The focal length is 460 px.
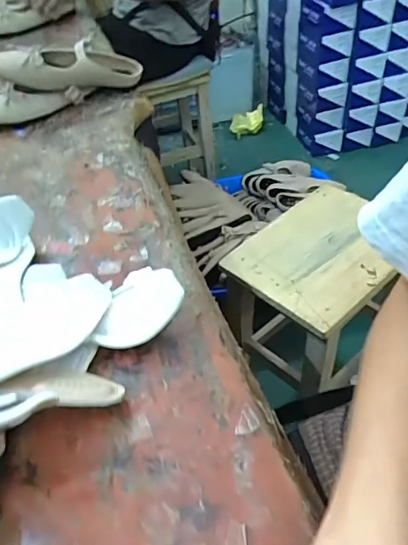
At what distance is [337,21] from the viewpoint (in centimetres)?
164.9

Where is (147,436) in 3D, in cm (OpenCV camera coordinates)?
(-5.1, 14.9, 40.6)

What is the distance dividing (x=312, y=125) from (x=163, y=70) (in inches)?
31.39

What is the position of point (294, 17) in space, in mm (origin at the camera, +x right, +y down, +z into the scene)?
(366, -1033, 1927)

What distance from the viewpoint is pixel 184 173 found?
154.5cm

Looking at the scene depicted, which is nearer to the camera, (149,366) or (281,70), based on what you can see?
(149,366)

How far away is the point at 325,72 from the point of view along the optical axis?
170.0cm

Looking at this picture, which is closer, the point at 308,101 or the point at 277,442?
the point at 277,442

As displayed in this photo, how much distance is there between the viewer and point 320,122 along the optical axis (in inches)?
75.65

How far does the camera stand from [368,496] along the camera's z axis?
0.257m

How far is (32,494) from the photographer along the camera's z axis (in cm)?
37.3

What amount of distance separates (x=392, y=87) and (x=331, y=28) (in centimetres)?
36.2

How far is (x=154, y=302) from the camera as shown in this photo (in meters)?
0.466

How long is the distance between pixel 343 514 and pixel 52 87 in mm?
815

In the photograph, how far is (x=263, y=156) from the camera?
7.225ft

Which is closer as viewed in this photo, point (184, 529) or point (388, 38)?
point (184, 529)

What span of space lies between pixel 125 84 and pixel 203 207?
0.564 m

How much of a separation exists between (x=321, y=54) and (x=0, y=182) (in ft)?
4.380

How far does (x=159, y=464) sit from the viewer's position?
0.387 metres

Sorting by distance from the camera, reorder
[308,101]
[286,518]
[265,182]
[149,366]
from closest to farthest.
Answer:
[286,518]
[149,366]
[265,182]
[308,101]

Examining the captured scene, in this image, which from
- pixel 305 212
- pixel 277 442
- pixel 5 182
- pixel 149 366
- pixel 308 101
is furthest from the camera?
pixel 308 101

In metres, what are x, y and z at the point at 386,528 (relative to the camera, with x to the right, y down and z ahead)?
(0.100, 0.140, 0.246)

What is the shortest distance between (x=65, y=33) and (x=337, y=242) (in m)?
0.904
